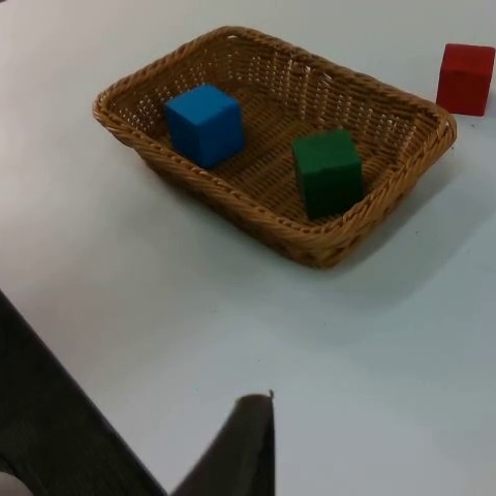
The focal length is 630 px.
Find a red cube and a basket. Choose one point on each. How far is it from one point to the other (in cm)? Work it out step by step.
Red cube: pixel (465, 78), depth ≈ 60.9 cm
Basket: pixel (320, 251), depth ≈ 48.2 cm
Offset across the image ≈ 22.2 cm
Depth offset = 60.9 − 48.2 = 12.7 cm
Distance = √(offset across the image² + depth offset²) = √(22.2² + 12.7²) = 25.6 cm
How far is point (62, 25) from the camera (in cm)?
80.1
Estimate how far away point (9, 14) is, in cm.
82.7
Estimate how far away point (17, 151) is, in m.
0.635
